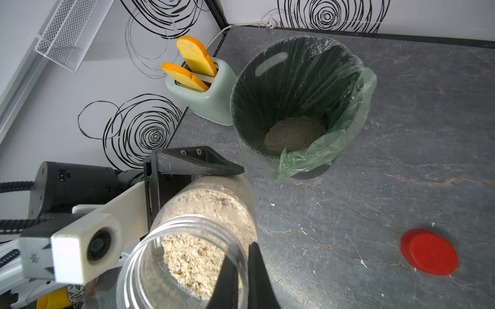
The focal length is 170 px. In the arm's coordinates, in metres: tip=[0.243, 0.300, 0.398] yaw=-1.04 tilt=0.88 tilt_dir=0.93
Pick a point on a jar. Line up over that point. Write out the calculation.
Jar: at (210, 211)
Spot straight below the gripper: (309, 225)
Error right in the picture ≈ -0.021 m
Error up in the picture ≈ 0.019 m
Picture right, in the arm's axes = (cos(yaw), sin(yaw)) = (cos(-1.04), sin(-1.04)) = (0.506, -0.862)
Picture up, in the arm's axes = (-sin(yaw), cos(yaw)) = (0.862, 0.506)
Move = error right · picture right + error up · picture up = -0.021 · (0.506, -0.862) + 0.019 · (0.862, 0.506) = (0.006, 0.028) m
New position = tip + move = (0.243, 0.300) + (0.006, 0.028) = (0.249, 0.328) m
Length of the move = √(0.006² + 0.028²) = 0.029 m
Lined up before the move (within 0.02 m)? 0.029 ≥ 0.02, so no
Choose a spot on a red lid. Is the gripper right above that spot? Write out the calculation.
Red lid: at (427, 250)
Spot straight below the gripper: (309, 225)
Error right in the picture ≈ 0.200 m
Error up in the picture ≈ -0.033 m
Picture right, in the arm's axes = (cos(yaw), sin(yaw)) = (cos(-1.04), sin(-1.04)) = (0.506, -0.862)
Picture up, in the arm's axes = (-sin(yaw), cos(yaw)) = (0.862, 0.506)
Move = error right · picture right + error up · picture up = 0.200 · (0.506, -0.862) + (-0.033) · (0.862, 0.506) = (0.073, -0.189) m
New position = tip + move = (0.243, 0.300) + (0.073, -0.189) = (0.316, 0.111) m
Length of the move = √(0.073² + (-0.189)²) = 0.203 m
Lined up (within 0.02 m)? 0.203 ≥ 0.02, so no
